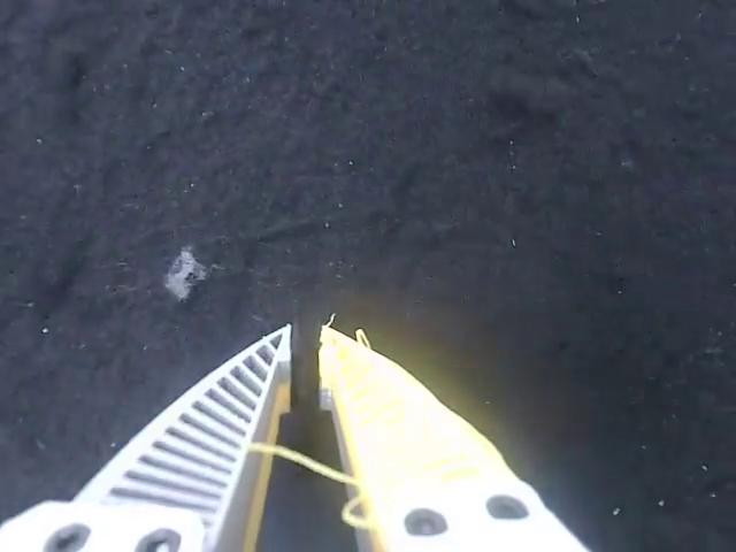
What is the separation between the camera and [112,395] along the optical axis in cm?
13.5

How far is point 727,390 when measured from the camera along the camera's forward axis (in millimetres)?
144

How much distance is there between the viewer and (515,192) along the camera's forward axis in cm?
15.6

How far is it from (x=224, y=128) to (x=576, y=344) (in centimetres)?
11.9

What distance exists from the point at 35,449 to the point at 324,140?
4.43 inches

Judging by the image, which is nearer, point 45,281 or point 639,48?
point 45,281

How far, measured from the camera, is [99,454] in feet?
0.43

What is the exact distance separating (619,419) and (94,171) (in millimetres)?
161

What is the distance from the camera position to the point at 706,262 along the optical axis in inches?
6.04

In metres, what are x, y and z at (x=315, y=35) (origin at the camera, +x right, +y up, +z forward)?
(-0.012, 0.075, 0.168)

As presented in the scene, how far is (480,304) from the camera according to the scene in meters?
0.15

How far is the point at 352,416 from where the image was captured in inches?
3.90

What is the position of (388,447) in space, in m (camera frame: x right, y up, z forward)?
(0.006, -0.030, 0.090)

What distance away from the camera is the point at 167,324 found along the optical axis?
0.14 m

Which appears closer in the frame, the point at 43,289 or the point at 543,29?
the point at 43,289

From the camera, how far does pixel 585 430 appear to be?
0.14 meters

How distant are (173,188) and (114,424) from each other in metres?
0.07

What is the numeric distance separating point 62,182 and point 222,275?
0.05 metres

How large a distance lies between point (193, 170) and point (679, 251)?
5.67 inches

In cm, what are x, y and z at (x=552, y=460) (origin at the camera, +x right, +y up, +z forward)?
(5.2, -4.9, 13.7)
